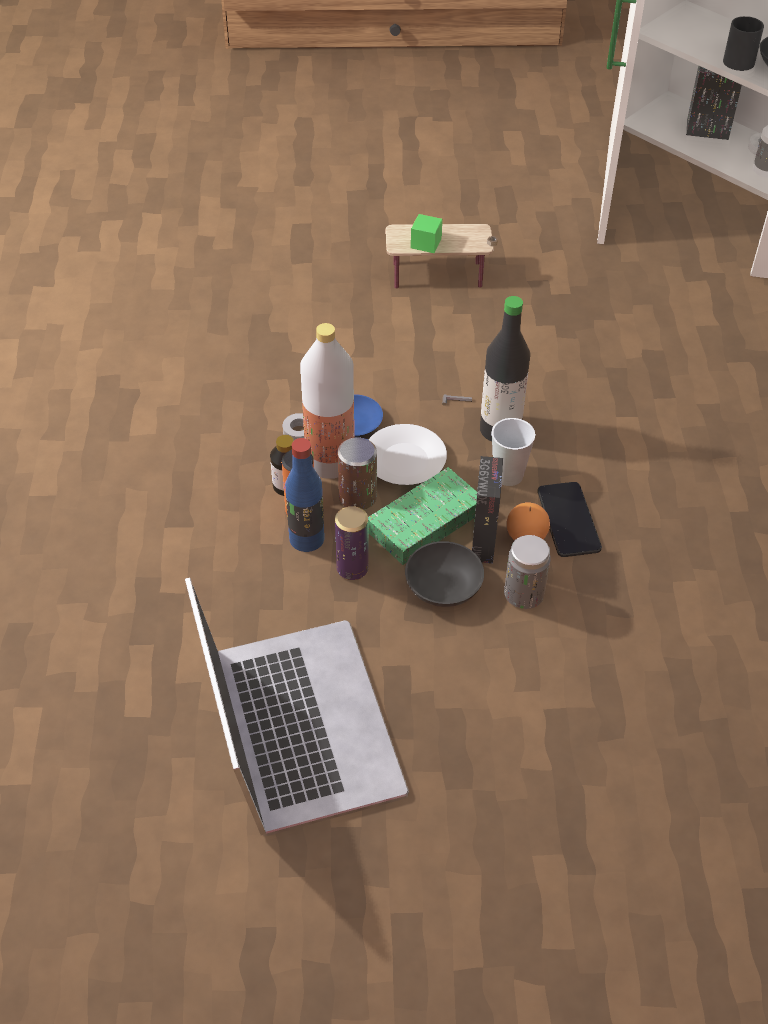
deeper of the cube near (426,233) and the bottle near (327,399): The cube.
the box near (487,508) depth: 207 centimetres.
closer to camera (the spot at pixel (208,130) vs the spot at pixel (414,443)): The spot at pixel (414,443).
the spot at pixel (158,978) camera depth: 172 centimetres.
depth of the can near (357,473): 217 centimetres.
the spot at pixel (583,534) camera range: 221 centimetres.
